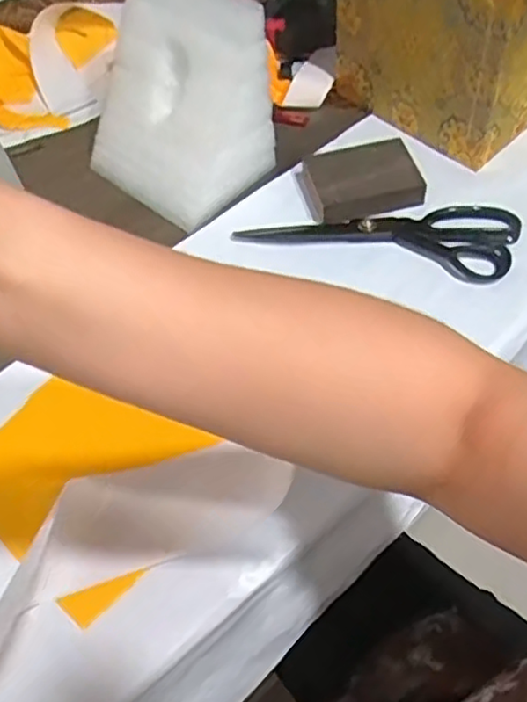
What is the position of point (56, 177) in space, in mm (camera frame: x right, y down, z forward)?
(-198, -168, 678)

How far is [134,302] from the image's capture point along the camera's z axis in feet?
0.823

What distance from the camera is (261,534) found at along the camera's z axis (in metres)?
0.449

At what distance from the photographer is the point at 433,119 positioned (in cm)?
63.6

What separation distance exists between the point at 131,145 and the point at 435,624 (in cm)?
49.1

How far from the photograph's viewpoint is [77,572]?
44.7 centimetres

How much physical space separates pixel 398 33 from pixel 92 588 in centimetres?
52.1

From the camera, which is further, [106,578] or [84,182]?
[84,182]

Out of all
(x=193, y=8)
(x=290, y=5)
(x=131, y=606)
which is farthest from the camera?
(x=290, y=5)

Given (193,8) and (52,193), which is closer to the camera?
(193,8)

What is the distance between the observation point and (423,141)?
2.175ft

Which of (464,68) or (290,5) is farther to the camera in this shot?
(290,5)

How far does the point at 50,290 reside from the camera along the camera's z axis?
0.781 feet

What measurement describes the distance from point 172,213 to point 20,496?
27.9cm

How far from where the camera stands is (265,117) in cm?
60.5

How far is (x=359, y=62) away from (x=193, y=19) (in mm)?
179

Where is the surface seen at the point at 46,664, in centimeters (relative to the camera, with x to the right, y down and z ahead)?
(-13.0, 19.1, 41.8)

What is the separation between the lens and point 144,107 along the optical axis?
625 millimetres

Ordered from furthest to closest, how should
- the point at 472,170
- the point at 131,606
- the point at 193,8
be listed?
the point at 472,170 → the point at 193,8 → the point at 131,606

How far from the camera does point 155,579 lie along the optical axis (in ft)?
1.444

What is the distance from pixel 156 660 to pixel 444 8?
53.7cm

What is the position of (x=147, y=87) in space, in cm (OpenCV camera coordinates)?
(-10.2, -23.6, 61.9)

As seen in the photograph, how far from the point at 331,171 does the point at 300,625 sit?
387 mm
